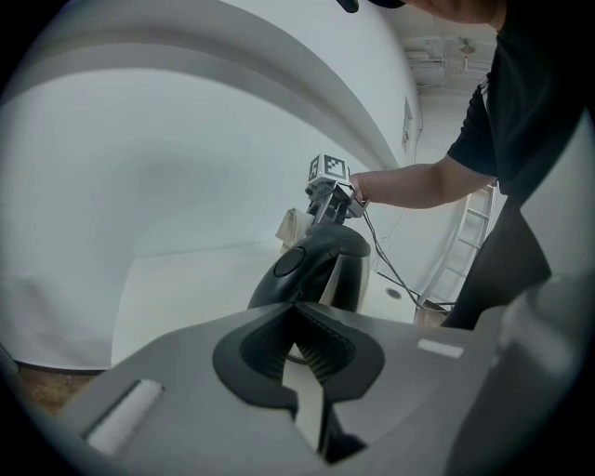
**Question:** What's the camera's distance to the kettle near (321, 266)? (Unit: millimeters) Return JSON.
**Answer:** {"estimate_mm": 127}

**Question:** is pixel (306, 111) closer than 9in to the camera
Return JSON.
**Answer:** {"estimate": false}

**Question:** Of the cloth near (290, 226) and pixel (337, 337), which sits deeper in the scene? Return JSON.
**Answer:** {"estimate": "cloth near (290, 226)"}

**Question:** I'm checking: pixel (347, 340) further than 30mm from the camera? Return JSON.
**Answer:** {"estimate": true}

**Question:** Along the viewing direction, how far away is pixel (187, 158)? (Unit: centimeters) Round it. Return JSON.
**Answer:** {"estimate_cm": 30}

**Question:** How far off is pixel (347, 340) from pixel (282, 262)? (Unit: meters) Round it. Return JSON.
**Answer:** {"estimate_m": 0.09}

